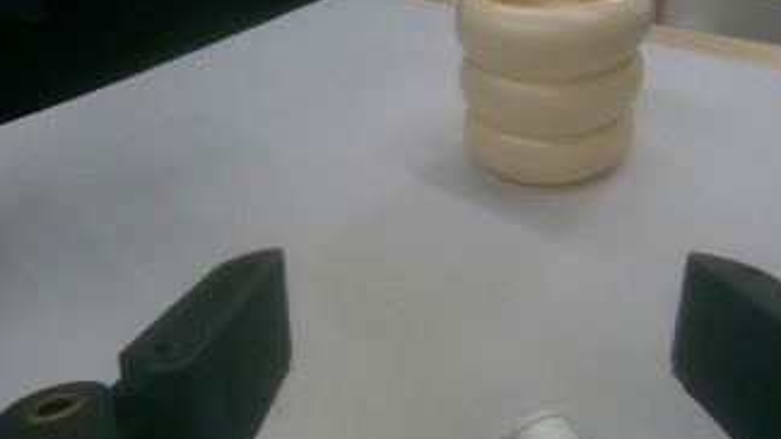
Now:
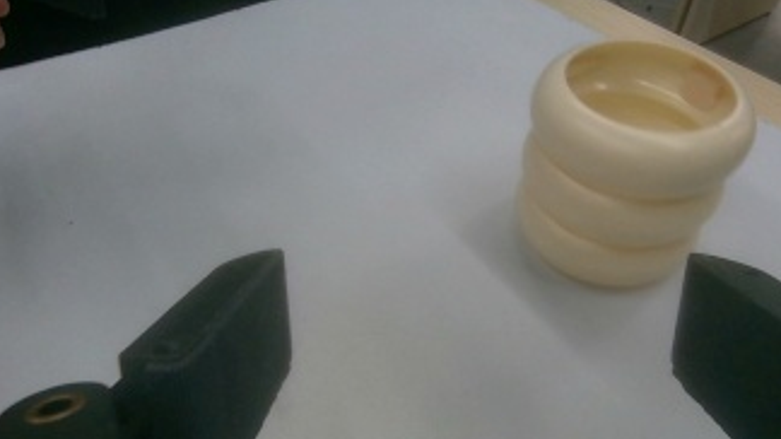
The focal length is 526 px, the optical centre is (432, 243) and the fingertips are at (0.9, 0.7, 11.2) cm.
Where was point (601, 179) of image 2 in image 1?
[532, 67]
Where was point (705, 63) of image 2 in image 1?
out of view
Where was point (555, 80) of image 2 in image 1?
out of view
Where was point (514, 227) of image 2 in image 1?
[470, 161]
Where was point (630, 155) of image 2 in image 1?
[549, 34]
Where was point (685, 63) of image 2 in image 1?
out of view
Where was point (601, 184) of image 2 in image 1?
[534, 73]
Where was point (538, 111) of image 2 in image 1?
[465, 32]
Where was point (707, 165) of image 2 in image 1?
[619, 30]
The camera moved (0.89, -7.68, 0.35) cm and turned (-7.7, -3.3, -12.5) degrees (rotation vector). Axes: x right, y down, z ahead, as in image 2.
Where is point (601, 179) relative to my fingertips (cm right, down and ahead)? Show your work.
Same point in image 1: (532, 67)
Lens distortion: small
Corrected for the turn = (532, 67) rotated by (7.7, 3.3, 12.5) degrees = (616, 13)
Disparity in y = 13 - 179 = -166 px
Pixels from centre = 13 - 243 = -230 px
Depth = (focal length * move down - pixels from centre * move ahead) / disparity = (526 * (-7.68) - (-230) * 0.35) / (-166) = (-4039.68 - (-80.5)) / (-166) = -3959.18 / (-166) = 23.9 cm
Right of the camera = (x - centre x) * depth / focal length = (601 - 432) * 23.9 / 526 = 7.7 cm
Down from the camera = (y - centre y) * depth / focal length = (179 - 243) * 23.9 / 526 = -2.9 cm
From the fingertips = (right, down, depth) - fingertips = (7.7, -2.9, 23.9) - (0.9, 0.7, 11.2) = (6.8, -3.6, 12.7) cm
Between the fingers? no
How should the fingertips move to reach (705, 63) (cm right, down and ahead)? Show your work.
Same point in image 1: out of view, so can't triangulate
Estimated depth ≈ 26.3 cm
Right of the camera = (x - centre x) * depth / focal length = (705 - 432) * 26.3 / 526 = 13.7 cm
Down from the camera = (y - centre y) * depth / focal length = (63 - 243) * 26.3 / 526 = -9.0 cm
From the fingertips = (right, down, depth) - fingertips = (13.7, -9.0, 26.3) - (0.9, 0.7, 11.2) = (12.8, -9.7, 15.1) cm
Between the fingers? no
